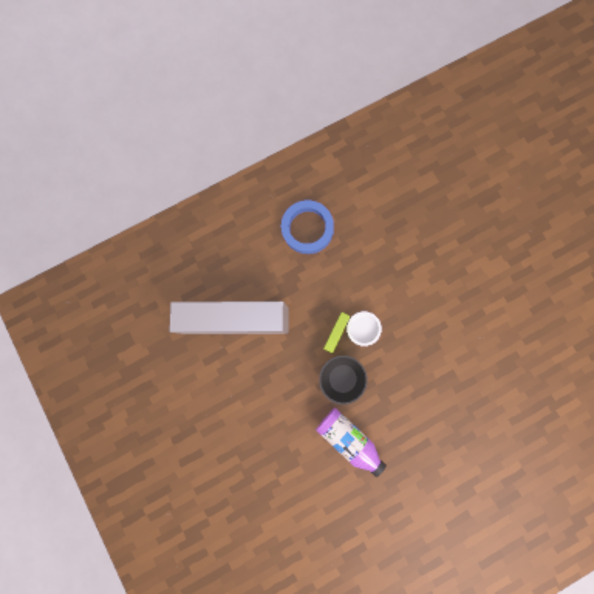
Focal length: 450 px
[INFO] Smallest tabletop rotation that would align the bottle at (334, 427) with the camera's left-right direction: 43 degrees
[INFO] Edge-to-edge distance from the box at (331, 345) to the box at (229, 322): 8 cm
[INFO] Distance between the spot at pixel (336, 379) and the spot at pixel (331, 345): 9 cm
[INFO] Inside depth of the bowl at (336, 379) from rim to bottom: 4 cm
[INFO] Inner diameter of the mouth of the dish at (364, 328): 6 cm
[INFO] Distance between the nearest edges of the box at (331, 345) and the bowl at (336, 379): 1 cm
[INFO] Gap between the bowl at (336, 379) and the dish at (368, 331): 3 cm
